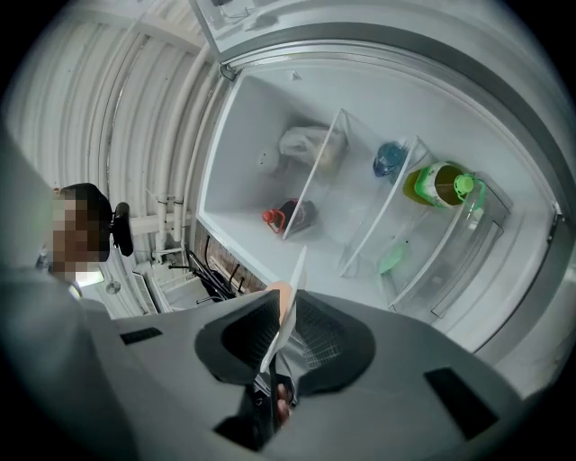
Can you tell how far point [323, 194] is from the camera? Roughly is fine.
about 609 millimeters

how far between point [365, 175] and point [164, 252]
Roughly is fine.
about 2024 millimeters

In this picture, how far from the camera is point [235, 157]? Roughly is fine.
about 362 millimeters

Estimate, in the real 3D scene, the distance from point [323, 194] to point [306, 205]. Roughly is fine.
about 149 millimeters

Do you think point [306, 205] or point [164, 252] is closer to the camera?
point [306, 205]

From the camera, how far is point [365, 175]? Roughly is fine.
about 507 millimeters

